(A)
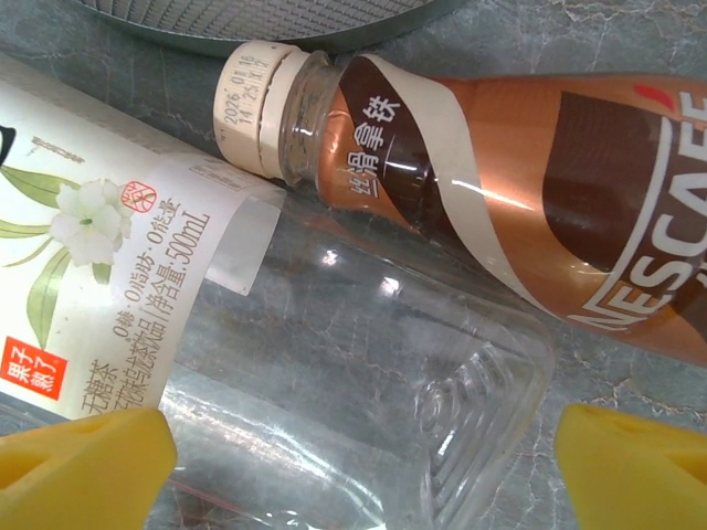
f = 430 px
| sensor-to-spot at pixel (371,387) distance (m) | 0.14 |
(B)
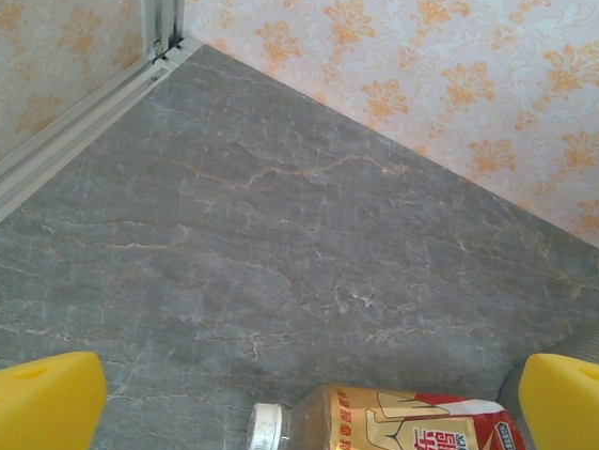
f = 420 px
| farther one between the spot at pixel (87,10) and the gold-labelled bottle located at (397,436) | spot at pixel (87,10) |
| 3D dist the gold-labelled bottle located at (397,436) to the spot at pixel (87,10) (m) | 0.47 |
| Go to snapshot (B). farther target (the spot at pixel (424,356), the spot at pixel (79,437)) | spot at pixel (424,356) |
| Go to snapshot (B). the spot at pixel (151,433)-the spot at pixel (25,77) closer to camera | spot at pixel (151,433) |
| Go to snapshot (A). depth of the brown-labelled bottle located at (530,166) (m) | 0.08 |
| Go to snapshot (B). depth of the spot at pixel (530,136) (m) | 0.44 |
